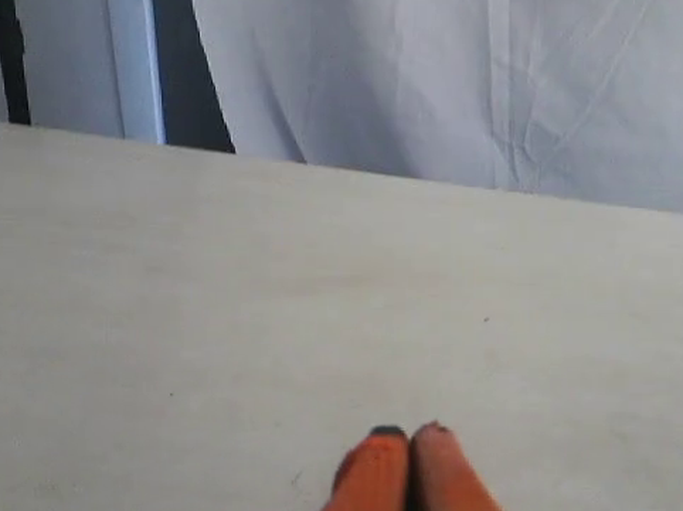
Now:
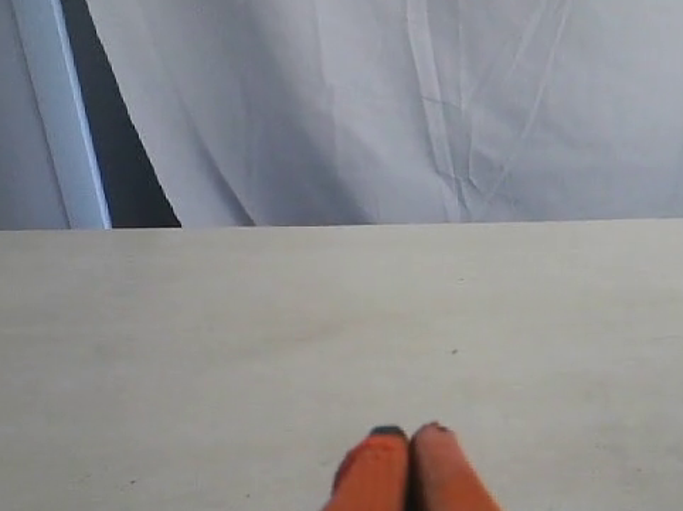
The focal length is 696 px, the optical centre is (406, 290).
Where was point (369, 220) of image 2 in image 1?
[418, 173]
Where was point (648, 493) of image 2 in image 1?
[651, 485]
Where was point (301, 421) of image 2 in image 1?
[332, 363]
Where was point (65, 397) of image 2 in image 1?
[115, 305]
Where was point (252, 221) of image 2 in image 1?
[304, 158]
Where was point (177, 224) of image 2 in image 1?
[231, 149]
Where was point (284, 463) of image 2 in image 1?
[312, 401]
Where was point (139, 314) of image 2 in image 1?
[190, 236]
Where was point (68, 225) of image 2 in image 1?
[123, 135]
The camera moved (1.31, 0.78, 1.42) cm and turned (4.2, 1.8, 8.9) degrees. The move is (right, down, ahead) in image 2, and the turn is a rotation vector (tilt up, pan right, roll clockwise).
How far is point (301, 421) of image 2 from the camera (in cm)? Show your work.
Same point in image 1: (332, 363)
Lens distortion: small
With the camera's turn undone = (332, 363) rotated by (-4.2, -1.8, -8.9) degrees = (325, 428)
Parallax in x = 325 - 301 = 24 px
Pixels from centre = 325 - 406 = -81 px
Depth = (focal length * move right - pixels from centre * move ahead) / parallax = (696 * 1.31 - (-81) * 1.42) / 24 = (911.76 - (-115.02)) / 24 = 1026.78 / 24 = 42.8 cm
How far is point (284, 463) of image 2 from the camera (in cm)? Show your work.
Same point in image 1: (312, 401)
Lens distortion: small
With the camera's turn undone = (312, 401) rotated by (-4.2, -1.8, -8.9) degrees = (311, 470)
Parallax in x = 311 - 284 = 27 px
Pixels from centre = 311 - 406 = -95 px
Depth = (focal length * move right - pixels from centre * move ahead) / parallax = (696 * 1.31 - (-95) * 1.42) / 27 = (911.76 - (-134.9)) / 27 = 1046.66 / 27 = 38.8 cm
